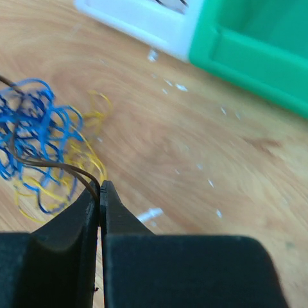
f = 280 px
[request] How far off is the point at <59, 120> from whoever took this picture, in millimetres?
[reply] The distance between the lens and the point at <59, 120> is 244 millimetres.
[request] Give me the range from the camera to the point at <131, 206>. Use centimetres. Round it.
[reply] The point at <131, 206> has a depth from the camera of 21 centimetres.
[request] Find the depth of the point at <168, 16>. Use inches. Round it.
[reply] From where the picture was taken, the point at <168, 16> is about 8 inches away.
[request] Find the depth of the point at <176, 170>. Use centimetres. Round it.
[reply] The point at <176, 170> is at a depth of 21 centimetres.
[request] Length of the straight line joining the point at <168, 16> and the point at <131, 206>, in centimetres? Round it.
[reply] The estimated distance from the point at <131, 206> to the point at <168, 16> is 14 centimetres.
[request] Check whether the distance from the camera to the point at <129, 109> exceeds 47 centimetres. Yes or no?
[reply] No
